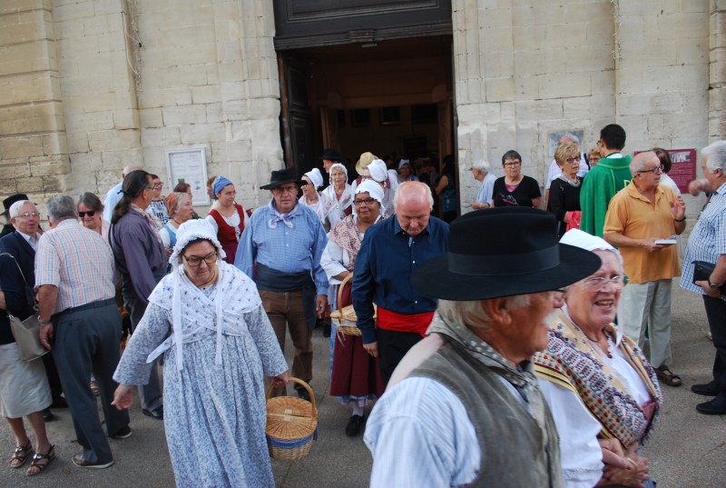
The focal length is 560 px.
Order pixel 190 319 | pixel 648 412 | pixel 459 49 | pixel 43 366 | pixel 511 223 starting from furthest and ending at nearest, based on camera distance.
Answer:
pixel 459 49 → pixel 43 366 → pixel 190 319 → pixel 648 412 → pixel 511 223

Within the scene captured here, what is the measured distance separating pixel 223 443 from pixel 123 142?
22.7 feet

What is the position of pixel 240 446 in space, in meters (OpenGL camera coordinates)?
(-0.66, -1.09, -3.03)

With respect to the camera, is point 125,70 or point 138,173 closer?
point 138,173

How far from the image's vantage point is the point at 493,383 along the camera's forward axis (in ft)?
4.71

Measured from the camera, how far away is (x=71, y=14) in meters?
8.59

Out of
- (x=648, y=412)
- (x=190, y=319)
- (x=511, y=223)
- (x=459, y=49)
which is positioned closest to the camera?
(x=511, y=223)

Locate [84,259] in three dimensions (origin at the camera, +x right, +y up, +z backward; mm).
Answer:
(-1986, -110, -4008)

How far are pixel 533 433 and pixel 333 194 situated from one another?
5.84 metres

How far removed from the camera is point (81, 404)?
3.93 meters

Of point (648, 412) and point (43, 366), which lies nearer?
point (648, 412)

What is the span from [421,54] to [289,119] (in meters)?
4.64

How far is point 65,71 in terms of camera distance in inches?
344

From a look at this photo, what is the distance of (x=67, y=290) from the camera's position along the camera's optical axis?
3.94 m

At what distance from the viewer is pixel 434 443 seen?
49.8 inches

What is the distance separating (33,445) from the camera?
14.6ft

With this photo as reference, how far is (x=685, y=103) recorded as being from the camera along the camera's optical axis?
7.32 m

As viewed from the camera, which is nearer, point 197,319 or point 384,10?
point 197,319

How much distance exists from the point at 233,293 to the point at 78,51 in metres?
7.37

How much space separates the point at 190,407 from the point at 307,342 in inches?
73.2

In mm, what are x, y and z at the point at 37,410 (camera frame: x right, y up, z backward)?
(-2345, -1197, -4047)

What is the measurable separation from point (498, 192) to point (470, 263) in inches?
221

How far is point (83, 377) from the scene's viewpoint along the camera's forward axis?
156 inches
